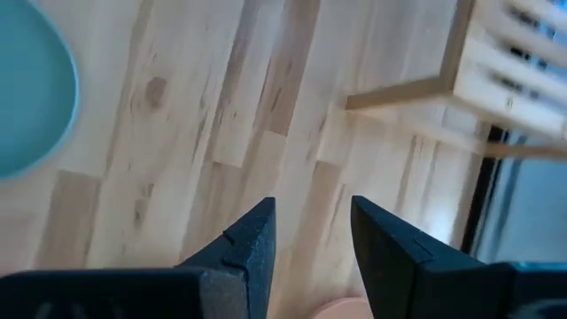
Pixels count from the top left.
the round dark teal matte plate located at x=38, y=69 vertical displacement from TCP boresight, wrist camera (millimeters; count down as positive): -41
L/R offset from the fingertips to the round dark teal matte plate (millimeters; use signs: + is right): -247
